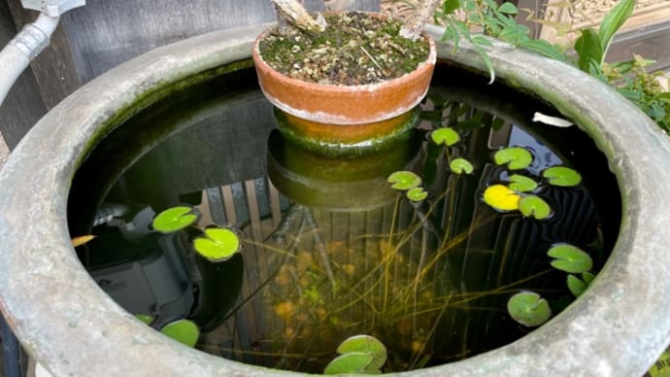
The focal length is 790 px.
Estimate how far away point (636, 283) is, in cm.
63.3
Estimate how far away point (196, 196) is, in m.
0.873
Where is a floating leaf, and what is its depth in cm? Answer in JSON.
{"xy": [349, 363], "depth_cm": 65.8}
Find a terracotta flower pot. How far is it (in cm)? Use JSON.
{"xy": [344, 95], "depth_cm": 83.1}
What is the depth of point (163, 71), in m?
0.888
